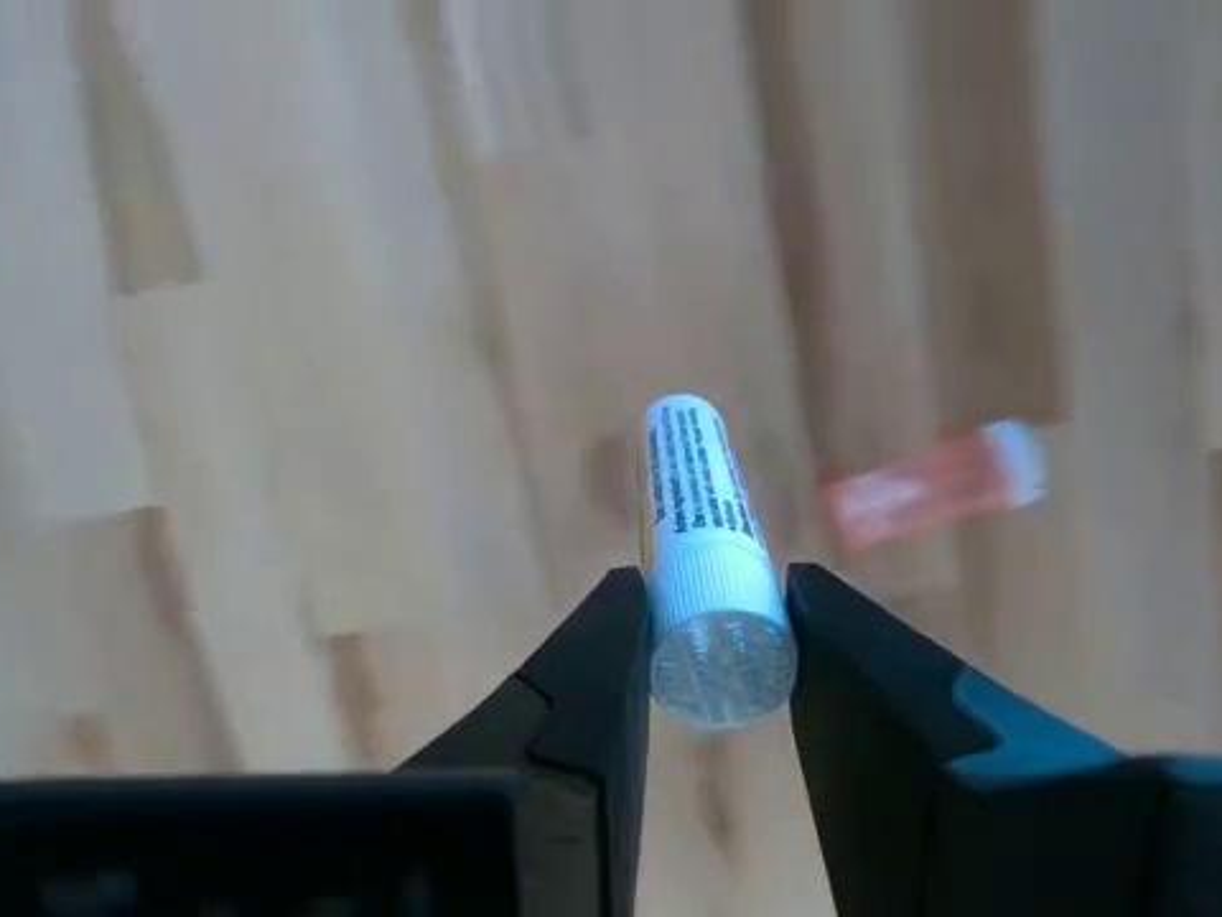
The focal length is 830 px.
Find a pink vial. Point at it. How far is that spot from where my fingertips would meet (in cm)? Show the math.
Where the fingertips would meet: pixel (722, 600), depth ≈ 10.9 cm
Pink vial: pixel (927, 490), depth ≈ 27.6 cm
Forward = object depth - fingertip depth = 27.6 - 10.9 = 16.7 cm
Right of the fingertips ≈ 8.5 cm
Down from the fingertips ≈ -0.8 cm
Distance = √(forward² + right² + down²) = √(16.7² + 8.5² + (-0.8)²) = 18.8 cm
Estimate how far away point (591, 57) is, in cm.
25.0
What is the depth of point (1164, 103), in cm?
25.0
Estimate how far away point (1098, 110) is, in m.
0.251
